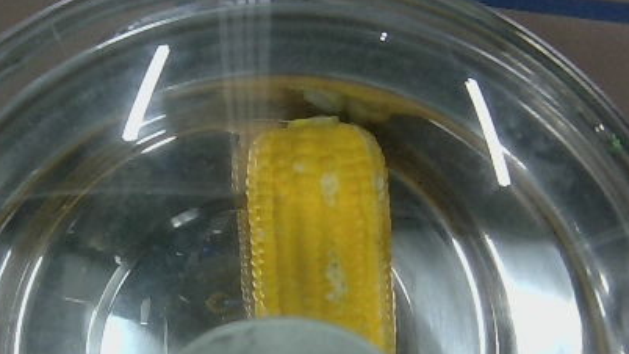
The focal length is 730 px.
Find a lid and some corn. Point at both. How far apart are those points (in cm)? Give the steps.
Lid: pixel (52, 321), depth ≈ 21.6 cm
Corn: pixel (316, 180), depth ≈ 23.6 cm
Gap in the image plane ≈ 9.2 cm
Depth gap = 23.6 - 21.6 = 2.0 cm
Total distance = sqrt(gap in the image plane^2 + depth gap^2) = sqrt(9.2^2 + 2.0^2) = 9.4 cm
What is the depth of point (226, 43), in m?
0.191
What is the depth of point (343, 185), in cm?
23.7
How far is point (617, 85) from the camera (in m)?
0.345
